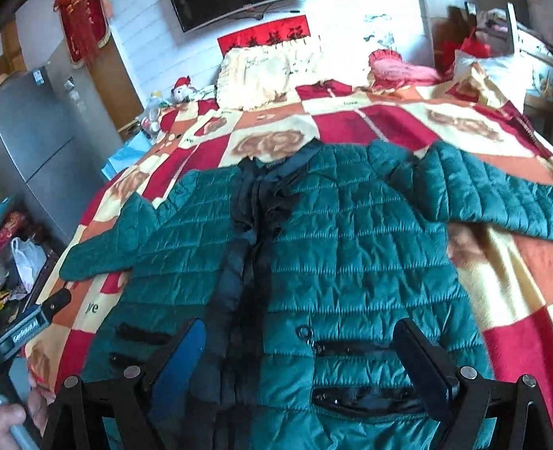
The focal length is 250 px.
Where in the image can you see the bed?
(532,289)

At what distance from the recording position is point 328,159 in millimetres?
396

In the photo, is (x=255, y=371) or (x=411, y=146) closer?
(x=255, y=371)

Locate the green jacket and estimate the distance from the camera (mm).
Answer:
[333,249], 262 mm

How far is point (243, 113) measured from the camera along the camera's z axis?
3.229 feet

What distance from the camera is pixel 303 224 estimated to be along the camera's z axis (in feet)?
1.00

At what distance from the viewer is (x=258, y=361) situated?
19.0cm

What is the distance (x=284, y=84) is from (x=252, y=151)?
639mm

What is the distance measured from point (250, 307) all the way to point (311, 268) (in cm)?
7.5

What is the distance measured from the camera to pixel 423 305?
0.18 meters

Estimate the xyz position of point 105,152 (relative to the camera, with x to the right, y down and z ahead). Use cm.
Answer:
(-142.6, -64.3, 162.7)

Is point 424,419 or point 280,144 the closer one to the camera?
point 424,419

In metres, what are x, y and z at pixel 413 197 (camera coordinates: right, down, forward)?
(0.167, -0.038, 0.269)

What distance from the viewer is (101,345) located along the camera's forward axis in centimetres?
24.8

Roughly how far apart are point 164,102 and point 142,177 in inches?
27.83

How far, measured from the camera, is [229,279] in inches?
10.48

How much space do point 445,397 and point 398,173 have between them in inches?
11.97

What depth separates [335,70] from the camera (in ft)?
3.17

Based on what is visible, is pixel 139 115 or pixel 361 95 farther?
pixel 139 115
